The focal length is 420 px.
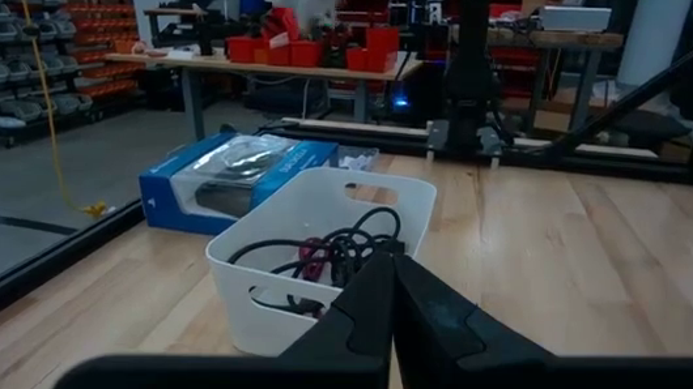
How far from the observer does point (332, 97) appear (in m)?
3.478

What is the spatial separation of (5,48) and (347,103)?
2.998 metres

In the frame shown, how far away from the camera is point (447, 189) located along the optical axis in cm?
61.6

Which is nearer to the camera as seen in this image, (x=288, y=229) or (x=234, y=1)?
(x=288, y=229)

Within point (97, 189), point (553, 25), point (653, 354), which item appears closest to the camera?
point (653, 354)

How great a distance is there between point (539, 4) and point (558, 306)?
2.758m

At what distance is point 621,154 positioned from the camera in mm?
720

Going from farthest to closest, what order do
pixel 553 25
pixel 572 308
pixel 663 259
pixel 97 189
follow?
pixel 97 189, pixel 553 25, pixel 663 259, pixel 572 308

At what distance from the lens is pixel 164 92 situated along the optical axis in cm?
479.9

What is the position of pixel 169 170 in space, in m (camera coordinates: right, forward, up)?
(-0.199, 0.482, 0.027)

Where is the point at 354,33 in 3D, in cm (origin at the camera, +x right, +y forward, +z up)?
(4.8, 236.4, 89.3)

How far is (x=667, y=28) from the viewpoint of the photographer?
143.85 inches

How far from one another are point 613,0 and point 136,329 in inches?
194.36

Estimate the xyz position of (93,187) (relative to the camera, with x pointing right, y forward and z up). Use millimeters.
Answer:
(-1704, 2886, 46)

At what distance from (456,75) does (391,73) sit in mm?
1610

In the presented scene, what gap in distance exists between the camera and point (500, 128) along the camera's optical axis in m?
0.739

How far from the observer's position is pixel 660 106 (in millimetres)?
2485

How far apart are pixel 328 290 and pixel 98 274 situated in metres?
0.275

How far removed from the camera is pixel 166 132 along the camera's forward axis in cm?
413.5

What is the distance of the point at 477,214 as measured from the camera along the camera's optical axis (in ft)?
1.767

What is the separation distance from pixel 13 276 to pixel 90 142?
3952mm

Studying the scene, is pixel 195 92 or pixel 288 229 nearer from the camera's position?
pixel 288 229

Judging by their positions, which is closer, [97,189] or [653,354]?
[653,354]
